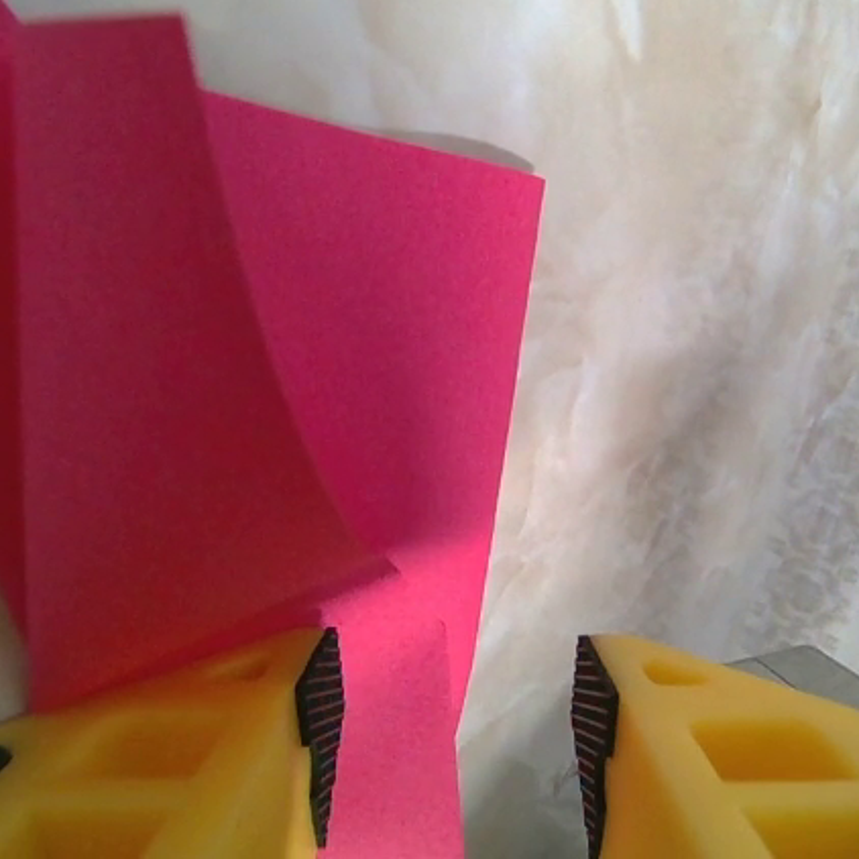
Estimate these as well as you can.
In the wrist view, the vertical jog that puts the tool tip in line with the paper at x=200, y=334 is 1.7in up.
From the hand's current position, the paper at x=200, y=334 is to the left.
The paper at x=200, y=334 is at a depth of 2.8in.
